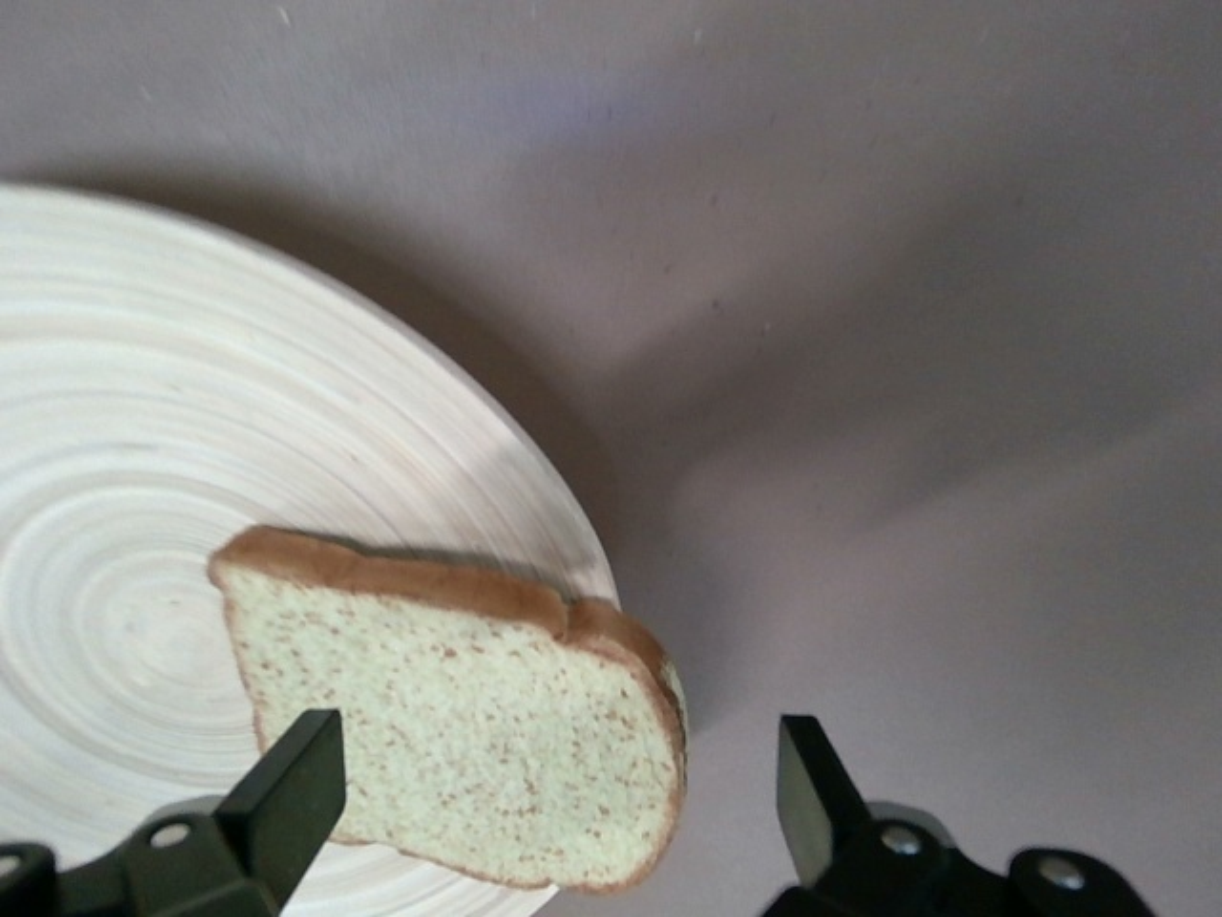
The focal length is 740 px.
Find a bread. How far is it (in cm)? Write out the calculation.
Position in the image: (516, 730)
Endpoints: (238, 662), (684, 773)
Apparent size = √((684 − 238)² + (773 − 662)²) = 460 px
True size ≈ 14.1 cm
Distance = focal length × true size / apparent size = 740 × 14.1 / 460 = 22.7 cm
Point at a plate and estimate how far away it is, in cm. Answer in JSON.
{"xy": [201, 390], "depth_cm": 19.8}
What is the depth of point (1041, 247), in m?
0.205
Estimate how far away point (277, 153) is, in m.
0.193
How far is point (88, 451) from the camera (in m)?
0.212
